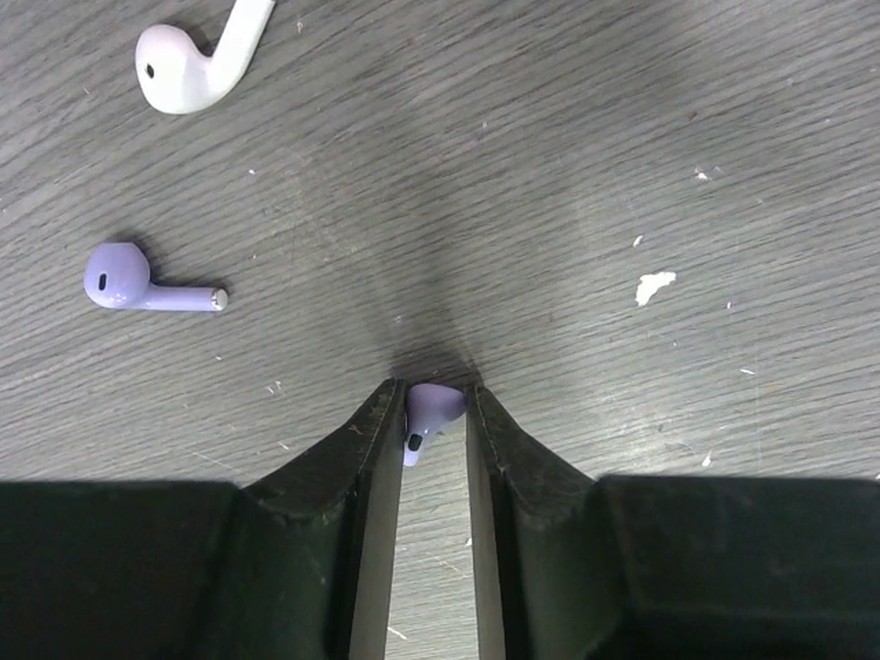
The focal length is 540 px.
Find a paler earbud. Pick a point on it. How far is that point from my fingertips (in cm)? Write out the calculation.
Where the fingertips would meet: pixel (432, 393), depth ≈ 14.9 cm
Paler earbud: pixel (182, 81), depth ≈ 10.3 cm
Forward = object depth − fingertip depth = 10.3 − 14.9 = -4.6 cm
Right of the fingertips ≈ -4.8 cm
Down from the fingertips ≈ -6.5 cm
Straight-line distance = √(forward² + right² + down²) = √((-4.6)² + (-4.8)² + (-6.5)²) = 9.3 cm
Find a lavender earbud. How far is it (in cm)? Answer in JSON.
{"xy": [117, 282], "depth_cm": 12.8}
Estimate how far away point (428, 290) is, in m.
0.13
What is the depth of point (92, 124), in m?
0.12
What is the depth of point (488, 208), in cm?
12.2
